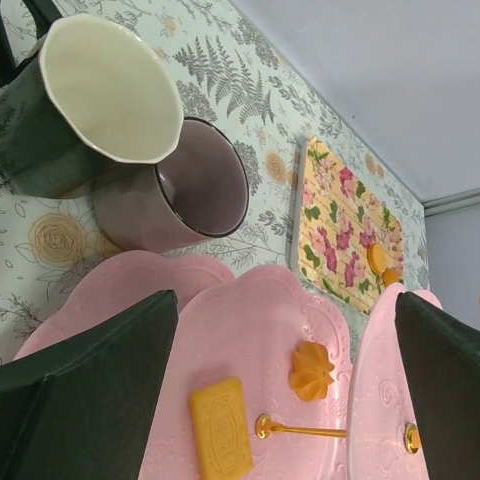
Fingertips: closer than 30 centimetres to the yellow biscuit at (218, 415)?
yes
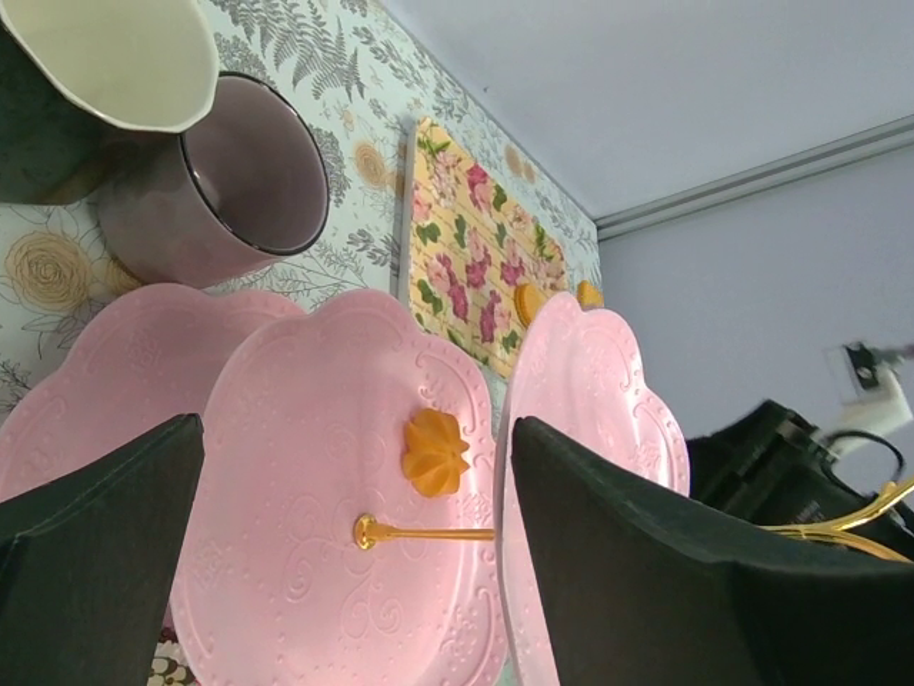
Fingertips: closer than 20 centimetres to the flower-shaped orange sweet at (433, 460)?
yes
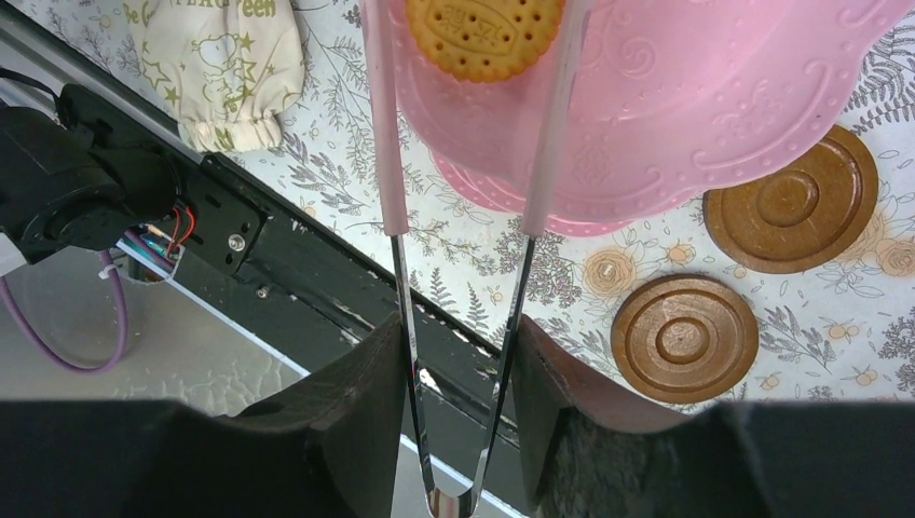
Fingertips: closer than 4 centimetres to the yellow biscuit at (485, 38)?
no
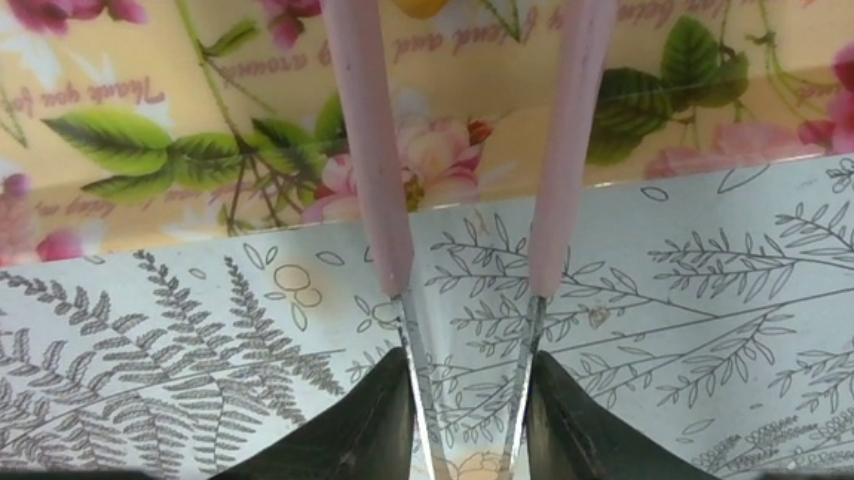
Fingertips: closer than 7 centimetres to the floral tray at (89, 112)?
no
